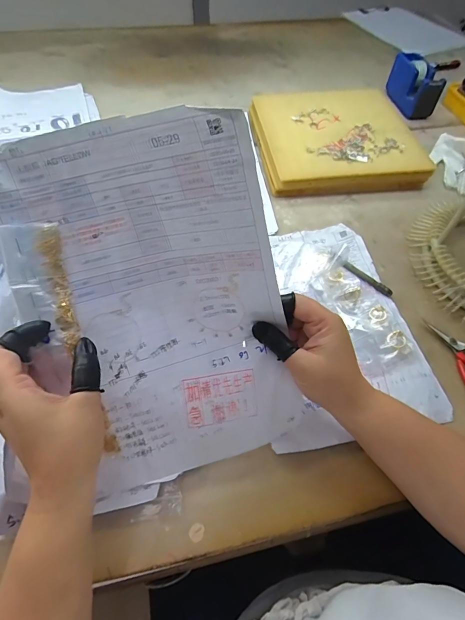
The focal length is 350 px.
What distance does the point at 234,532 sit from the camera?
308 mm

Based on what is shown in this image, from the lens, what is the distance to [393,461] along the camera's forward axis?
11.66 inches

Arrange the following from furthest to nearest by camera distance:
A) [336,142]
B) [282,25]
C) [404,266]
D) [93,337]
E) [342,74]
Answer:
[282,25] > [342,74] > [336,142] > [404,266] > [93,337]

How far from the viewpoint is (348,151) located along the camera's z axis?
0.564 m

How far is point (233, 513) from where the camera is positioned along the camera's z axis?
0.315 metres

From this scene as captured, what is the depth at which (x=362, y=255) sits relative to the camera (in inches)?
19.23

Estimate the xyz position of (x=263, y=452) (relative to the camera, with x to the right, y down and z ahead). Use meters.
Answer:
(0.030, 0.139, 0.341)

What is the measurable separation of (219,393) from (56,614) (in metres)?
0.176

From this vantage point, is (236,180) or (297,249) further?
(297,249)

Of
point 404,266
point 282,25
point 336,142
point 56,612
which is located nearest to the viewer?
point 56,612

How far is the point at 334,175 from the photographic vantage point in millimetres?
538

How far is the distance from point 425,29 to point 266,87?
0.578m

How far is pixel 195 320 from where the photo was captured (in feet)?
1.016

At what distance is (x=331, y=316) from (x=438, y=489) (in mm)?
161

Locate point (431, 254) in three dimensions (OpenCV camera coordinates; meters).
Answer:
(0.269, -0.075, 0.473)

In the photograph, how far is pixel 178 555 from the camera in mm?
298

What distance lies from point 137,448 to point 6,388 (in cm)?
12.2

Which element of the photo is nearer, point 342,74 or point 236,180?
point 236,180

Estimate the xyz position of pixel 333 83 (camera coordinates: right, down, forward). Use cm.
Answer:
(23.0, -51.5, 79.5)

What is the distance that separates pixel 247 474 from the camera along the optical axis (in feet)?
1.086

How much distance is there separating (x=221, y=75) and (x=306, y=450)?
0.818 metres

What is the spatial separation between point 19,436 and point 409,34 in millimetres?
1344

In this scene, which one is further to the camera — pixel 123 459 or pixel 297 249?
pixel 297 249
